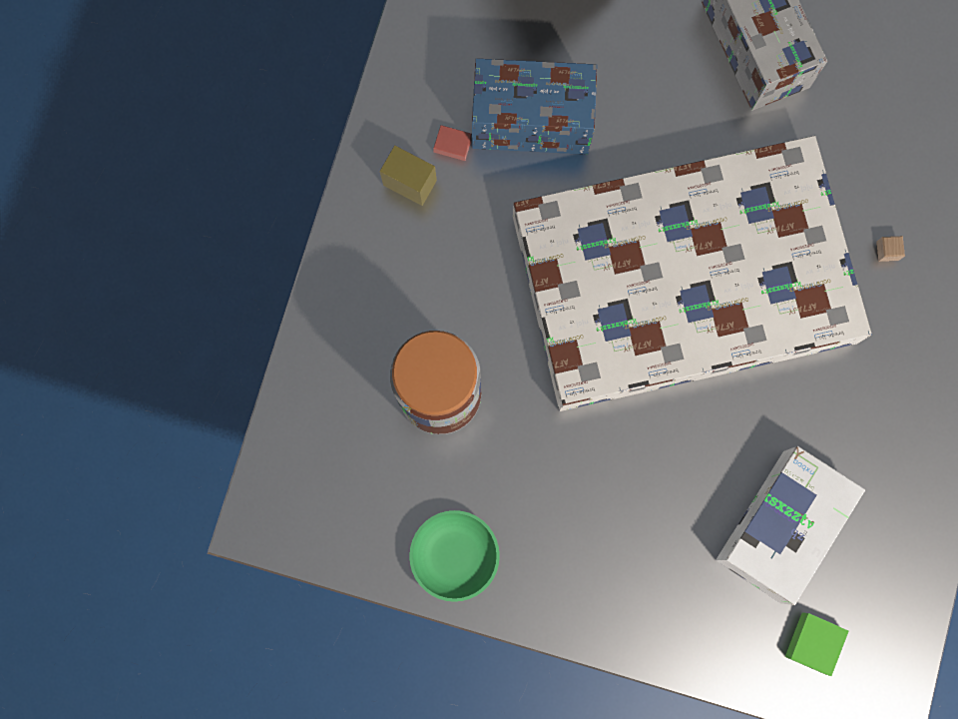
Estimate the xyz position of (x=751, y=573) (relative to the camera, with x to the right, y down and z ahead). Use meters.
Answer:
(0.260, 0.204, 1.198)

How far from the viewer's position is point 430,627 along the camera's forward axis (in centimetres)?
186.8

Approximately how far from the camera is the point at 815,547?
120.1 centimetres

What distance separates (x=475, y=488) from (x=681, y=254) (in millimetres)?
313

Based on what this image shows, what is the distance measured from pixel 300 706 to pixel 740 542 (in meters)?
0.891

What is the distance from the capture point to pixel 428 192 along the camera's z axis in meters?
1.314

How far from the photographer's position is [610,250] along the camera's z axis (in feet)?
4.124

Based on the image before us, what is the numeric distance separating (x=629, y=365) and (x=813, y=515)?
227 millimetres

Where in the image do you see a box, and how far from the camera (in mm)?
(534, 106), 1254 mm

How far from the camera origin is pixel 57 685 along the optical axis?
185.7 cm

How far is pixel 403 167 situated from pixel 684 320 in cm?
32.1

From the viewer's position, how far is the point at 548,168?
52.22 inches

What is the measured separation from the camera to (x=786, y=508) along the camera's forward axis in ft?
3.962

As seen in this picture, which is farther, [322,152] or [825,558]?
[322,152]

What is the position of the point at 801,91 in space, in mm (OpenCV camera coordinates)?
(343, -285, 1339)

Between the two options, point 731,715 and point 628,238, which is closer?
point 628,238

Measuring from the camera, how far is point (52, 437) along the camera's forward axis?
191.7cm

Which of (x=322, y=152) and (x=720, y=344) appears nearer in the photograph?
(x=720, y=344)
